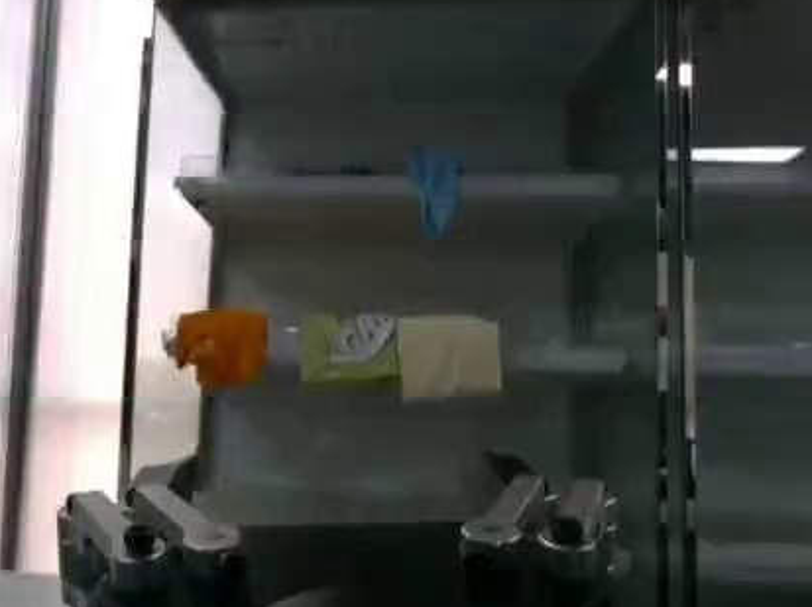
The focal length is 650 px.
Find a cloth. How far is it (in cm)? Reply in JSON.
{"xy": [451, 344], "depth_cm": 123.9}
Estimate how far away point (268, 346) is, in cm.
130.7
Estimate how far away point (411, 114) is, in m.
1.692
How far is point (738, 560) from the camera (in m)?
1.114
